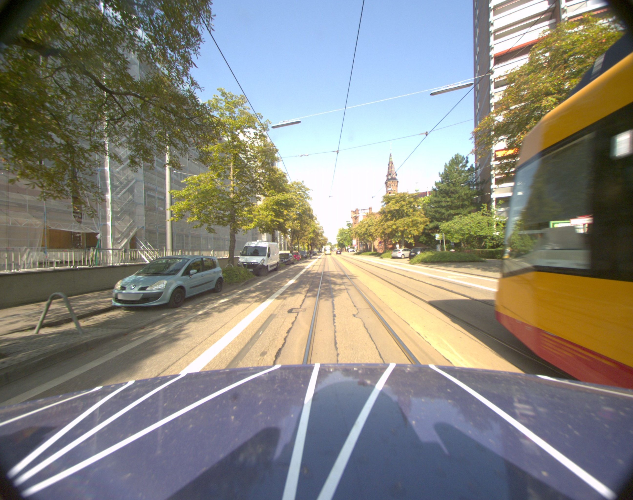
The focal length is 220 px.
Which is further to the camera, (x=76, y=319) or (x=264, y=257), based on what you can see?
(x=264, y=257)

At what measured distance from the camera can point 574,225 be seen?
300 inches

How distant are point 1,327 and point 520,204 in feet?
127

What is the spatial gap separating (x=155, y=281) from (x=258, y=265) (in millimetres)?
8191

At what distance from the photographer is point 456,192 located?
31545 millimetres

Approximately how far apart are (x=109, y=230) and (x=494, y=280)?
90.5ft

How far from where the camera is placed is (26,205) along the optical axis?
484 inches

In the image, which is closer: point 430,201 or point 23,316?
point 23,316

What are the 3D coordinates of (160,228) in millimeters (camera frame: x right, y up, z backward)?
(-15753, 2446, -22272)

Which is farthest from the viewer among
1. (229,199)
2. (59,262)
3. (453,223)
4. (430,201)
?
(430,201)

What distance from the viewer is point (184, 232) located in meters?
26.2

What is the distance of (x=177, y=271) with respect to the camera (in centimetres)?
708

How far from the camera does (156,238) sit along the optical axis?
856 inches

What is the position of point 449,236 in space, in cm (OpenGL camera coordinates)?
(1651, 204, -2774)

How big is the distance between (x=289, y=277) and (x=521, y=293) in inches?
437

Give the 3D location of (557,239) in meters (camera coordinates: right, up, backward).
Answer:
(17.82, 0.94, -16.51)

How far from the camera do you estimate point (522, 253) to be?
18.1m

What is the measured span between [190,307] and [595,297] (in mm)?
8769

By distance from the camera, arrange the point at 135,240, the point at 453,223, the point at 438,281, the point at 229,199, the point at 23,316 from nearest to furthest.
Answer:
the point at 23,316 → the point at 438,281 → the point at 229,199 → the point at 135,240 → the point at 453,223

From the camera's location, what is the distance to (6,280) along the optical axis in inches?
249

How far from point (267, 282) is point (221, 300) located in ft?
14.2

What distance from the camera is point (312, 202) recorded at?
104ft

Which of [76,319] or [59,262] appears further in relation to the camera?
[59,262]
